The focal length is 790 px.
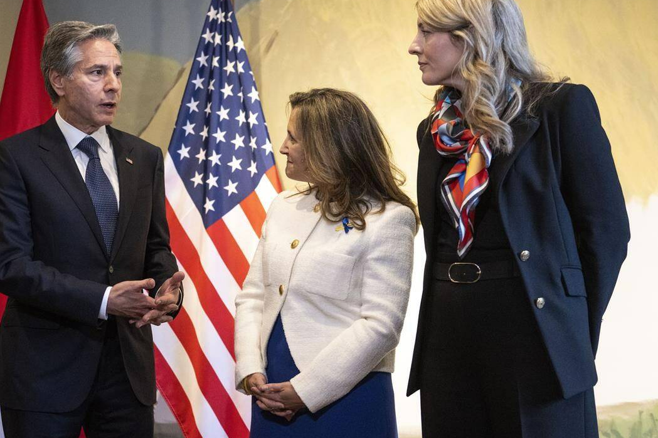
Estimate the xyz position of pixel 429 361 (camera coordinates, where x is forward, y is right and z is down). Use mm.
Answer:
(1822, 229, 325)

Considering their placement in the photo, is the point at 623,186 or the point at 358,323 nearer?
the point at 358,323

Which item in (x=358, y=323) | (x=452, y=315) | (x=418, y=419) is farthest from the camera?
(x=418, y=419)

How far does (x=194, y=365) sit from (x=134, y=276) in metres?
1.07

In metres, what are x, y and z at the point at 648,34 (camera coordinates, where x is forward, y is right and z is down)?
(3.75, 1.49, -0.86)

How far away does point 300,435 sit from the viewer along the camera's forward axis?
81.7 inches

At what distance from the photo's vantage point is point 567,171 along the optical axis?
5.71 feet

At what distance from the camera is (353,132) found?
228cm

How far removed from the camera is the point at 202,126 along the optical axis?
3.46m

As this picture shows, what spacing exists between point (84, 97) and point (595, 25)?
8.18 ft

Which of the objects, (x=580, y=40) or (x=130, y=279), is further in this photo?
(x=580, y=40)

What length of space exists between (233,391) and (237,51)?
1.48 meters

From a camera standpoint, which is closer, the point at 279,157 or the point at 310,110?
the point at 310,110

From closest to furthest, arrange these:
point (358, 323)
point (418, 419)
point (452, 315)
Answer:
point (452, 315) < point (358, 323) < point (418, 419)

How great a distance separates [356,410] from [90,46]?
1.35 metres

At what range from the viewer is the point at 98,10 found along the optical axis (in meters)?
3.81

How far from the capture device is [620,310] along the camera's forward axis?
3.66 m

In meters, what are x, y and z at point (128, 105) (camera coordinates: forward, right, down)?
(3.79, -0.97, -0.55)

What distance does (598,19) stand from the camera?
376 centimetres

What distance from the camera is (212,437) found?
325 centimetres

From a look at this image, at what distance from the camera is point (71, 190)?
2.22 metres

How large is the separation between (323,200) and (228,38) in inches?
60.3

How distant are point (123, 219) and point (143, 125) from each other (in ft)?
5.29
